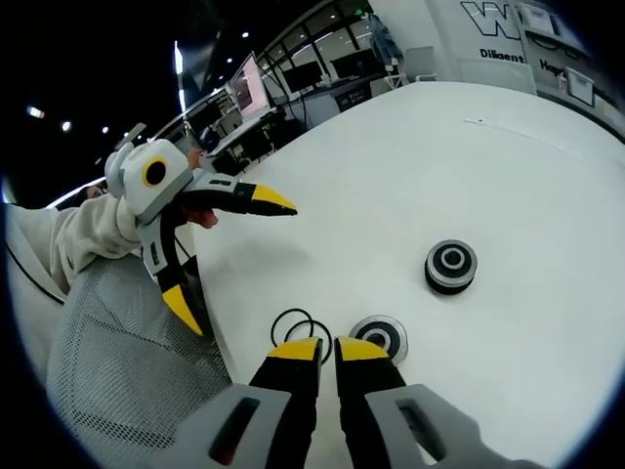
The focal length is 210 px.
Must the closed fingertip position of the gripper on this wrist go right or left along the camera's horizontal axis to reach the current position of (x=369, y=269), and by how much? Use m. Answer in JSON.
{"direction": "right", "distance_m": 0.039}

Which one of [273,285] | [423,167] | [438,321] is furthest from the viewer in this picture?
[423,167]

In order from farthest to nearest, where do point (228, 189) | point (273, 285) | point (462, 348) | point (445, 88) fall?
1. point (445, 88)
2. point (273, 285)
3. point (228, 189)
4. point (462, 348)

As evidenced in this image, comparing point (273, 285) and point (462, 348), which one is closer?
point (462, 348)

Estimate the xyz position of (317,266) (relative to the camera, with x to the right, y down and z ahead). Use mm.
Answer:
(-4, 26, 210)

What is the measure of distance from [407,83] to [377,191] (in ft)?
7.636

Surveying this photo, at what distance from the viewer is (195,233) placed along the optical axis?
431 mm

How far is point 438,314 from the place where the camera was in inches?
5.06

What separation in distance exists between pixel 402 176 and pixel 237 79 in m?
0.837

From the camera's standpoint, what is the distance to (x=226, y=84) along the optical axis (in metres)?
3.794

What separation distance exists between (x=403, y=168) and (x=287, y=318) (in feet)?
0.799

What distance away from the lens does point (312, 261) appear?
0.713 ft

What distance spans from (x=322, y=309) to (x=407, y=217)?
127 millimetres

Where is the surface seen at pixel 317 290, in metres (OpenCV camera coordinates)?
(-0.004, 0.047, 0.190)

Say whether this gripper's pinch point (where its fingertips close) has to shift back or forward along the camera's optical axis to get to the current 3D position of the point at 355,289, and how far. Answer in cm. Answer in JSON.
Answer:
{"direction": "forward", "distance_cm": 4.8}

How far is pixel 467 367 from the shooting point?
0.092 meters

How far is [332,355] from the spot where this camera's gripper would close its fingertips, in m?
0.031

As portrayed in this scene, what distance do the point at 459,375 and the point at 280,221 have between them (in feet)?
0.918

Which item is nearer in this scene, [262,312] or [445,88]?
[262,312]

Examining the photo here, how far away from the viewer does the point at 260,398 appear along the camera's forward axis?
0.047 meters

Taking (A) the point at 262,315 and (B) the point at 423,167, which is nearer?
(A) the point at 262,315

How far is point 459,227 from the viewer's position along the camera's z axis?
168 mm

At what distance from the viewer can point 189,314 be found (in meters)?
0.134

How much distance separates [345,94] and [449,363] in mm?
2267

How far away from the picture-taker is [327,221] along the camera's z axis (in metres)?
0.253

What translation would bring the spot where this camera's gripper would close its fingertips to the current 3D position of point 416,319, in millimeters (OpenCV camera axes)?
(66, -3, 8)

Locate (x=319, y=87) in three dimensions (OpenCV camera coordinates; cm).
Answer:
(-2.9, -191.1, 206.8)
